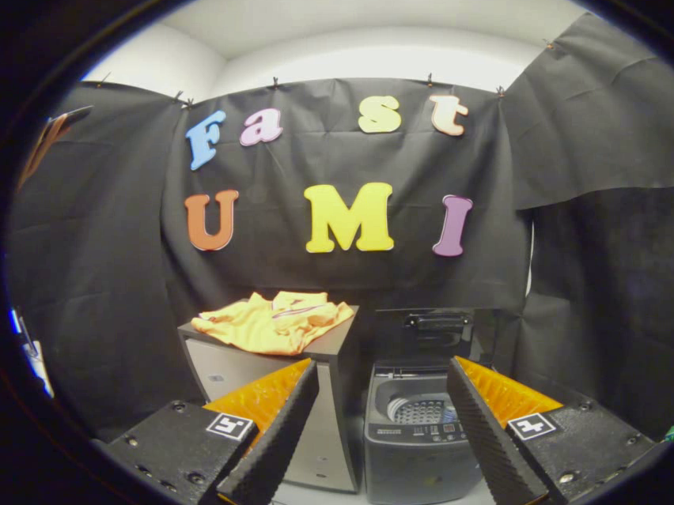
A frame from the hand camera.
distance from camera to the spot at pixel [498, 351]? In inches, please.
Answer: 34.2 in.
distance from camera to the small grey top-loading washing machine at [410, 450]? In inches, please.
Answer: 14.5 in.
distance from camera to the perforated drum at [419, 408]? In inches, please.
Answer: 21.8 in.
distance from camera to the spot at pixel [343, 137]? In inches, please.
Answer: 39.6 in.
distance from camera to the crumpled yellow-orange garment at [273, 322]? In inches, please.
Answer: 20.0 in.
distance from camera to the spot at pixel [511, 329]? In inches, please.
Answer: 33.1 in.
